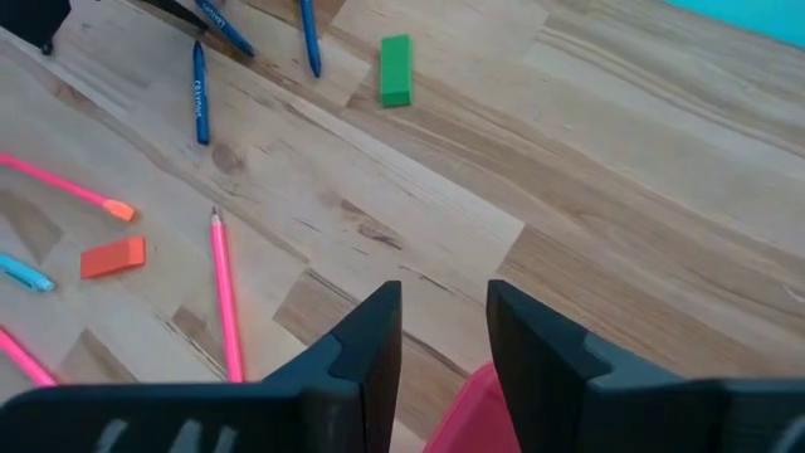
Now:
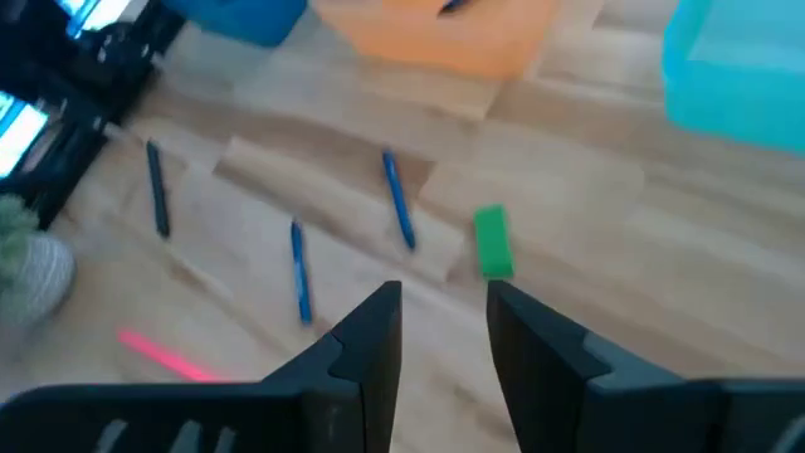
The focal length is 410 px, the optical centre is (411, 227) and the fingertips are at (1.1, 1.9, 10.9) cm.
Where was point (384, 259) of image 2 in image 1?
[287, 83]
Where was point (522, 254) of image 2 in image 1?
[421, 83]
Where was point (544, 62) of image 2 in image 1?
out of view
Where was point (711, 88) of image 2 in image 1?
out of view
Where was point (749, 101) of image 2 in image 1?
out of view
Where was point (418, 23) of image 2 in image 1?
out of view
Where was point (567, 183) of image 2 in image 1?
[473, 18]
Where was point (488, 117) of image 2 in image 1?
out of view
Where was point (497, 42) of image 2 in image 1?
out of view
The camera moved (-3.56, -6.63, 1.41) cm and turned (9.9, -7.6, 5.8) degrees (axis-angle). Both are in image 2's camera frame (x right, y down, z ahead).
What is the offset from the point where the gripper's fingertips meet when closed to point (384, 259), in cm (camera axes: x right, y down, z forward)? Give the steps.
Match in image 1: (287, 83)
Lens distortion: small
Corrected for the turn = (287, 83) rotated by (-9.9, 7.6, -5.8) degrees = (339, 171)
Disparity in y = 171 - 259 = -88 px
Pixels from centre = 171 - 227 = -56 px
Depth = (focal length * move down - pixels from centre * move ahead) / disparity = (410 * (-6.63) - (-56) * 1.41) / (-88) = (-2718.3 - (-78.96)) / (-88) = -2639.34 / (-88) = 30.0 cm
Right of the camera = (x - centre x) * depth / focal length = (384 - 411) * 30.0 / 410 = -2.0 cm
Down from the camera = (y - centre y) * depth / focal length = (259 - 227) * 30.0 / 410 = 2.3 cm
From the fingertips = (right, down, depth) - fingertips = (-2.0, 2.3, 30.0) - (1.1, 1.9, 10.9) = (-3.1, 0.4, 19.1) cm
Between the fingers? no
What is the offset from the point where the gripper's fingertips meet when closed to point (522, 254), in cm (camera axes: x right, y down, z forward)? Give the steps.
Match in image 1: (421, 83)
Lens distortion: small
Corrected for the turn = (421, 83) rotated by (-9.9, 7.6, -5.8) degrees = (464, 155)
Disparity in y = 155 - 254 = -99 px
Pixels from centre = 155 - 227 = -72 px
Depth = (focal length * move down - pixels from centre * move ahead) / disparity = (410 * (-6.63) - (-72) * 1.41) / (-99) = (-2718.3 - (-101.52)) / (-99) = -2616.78 / (-99) = 26.4 cm
Right of the camera = (x - centre x) * depth / focal length = (522 - 411) * 26.4 / 410 = 7.1 cm
Down from the camera = (y - centre y) * depth / focal length = (254 - 227) * 26.4 / 410 = 1.7 cm
From the fingertips = (right, down, depth) - fingertips = (7.1, 1.7, 26.4) - (1.1, 1.9, 10.9) = (6.0, -0.2, 15.5) cm
Between the fingers? no
